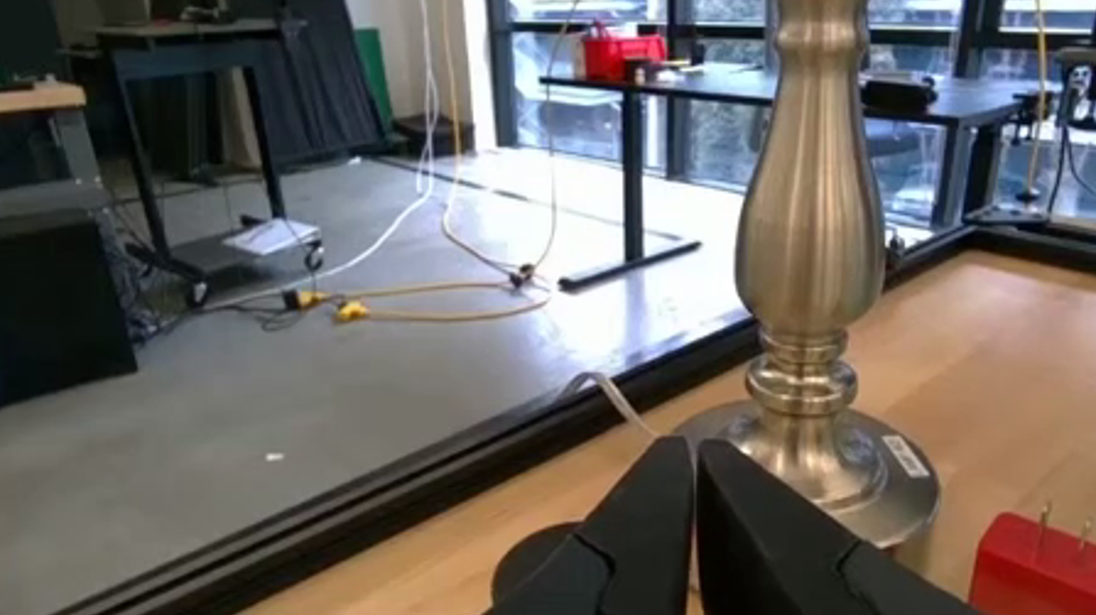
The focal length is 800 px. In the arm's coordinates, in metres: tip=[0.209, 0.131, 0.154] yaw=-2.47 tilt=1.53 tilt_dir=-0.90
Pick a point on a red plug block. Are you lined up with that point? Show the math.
Red plug block: at (1050, 581)
Going straight down, the gripper lands: below the image
Error right in the image ≈ 0.137 m
Error up in the image ≈ 0.119 m
Image right, in the arm's axes = (cos(yaw), sin(yaw)) = (cos(-2.47), sin(-2.47)) = (-0.783, -0.622)
Image up, in the arm's axes = (-sin(yaw), cos(yaw)) = (0.622, -0.783)
Move = error right · image right + error up · image up = 0.137 · (-0.783, -0.622) + 0.119 · (0.622, -0.783) = (-0.033, -0.178) m
Target = tip + move = (0.209, 0.131) + (-0.033, -0.178) = (0.176, -0.047) m
Length of the move = √((-0.033)² + (-0.178)²) = 0.181 m
Lined up (within 0.02 m)? 0.181 ≥ 0.02, so no
